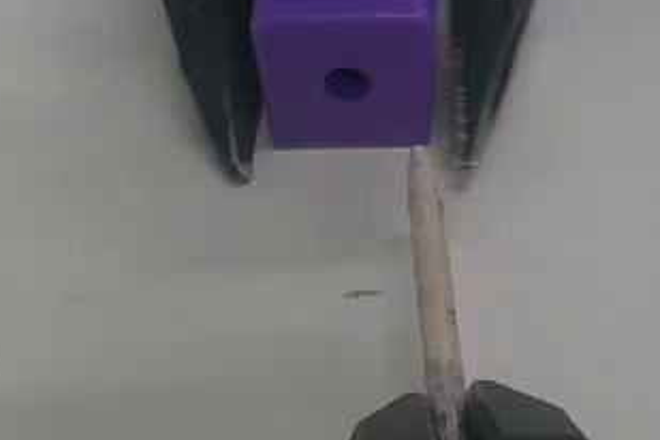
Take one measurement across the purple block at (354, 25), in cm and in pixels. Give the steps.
True span ≈ 2.7 cm
Endpoints: (253, 25), (436, 25)
Apparent span = 436 − 253 = 183 px
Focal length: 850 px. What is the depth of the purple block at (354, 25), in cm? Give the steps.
Depth = focal length × true span ÷ apparent span = 850 × 2.7 ÷ 183 = 12.5 cm
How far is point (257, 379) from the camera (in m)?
0.121
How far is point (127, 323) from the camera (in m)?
0.129
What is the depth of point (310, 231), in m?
0.135
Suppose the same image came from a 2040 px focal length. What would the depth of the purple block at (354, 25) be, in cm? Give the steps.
Depth = focal length × true span ÷ apparent span = 2040 × 2.7 ÷ 183 = 30.1 cm
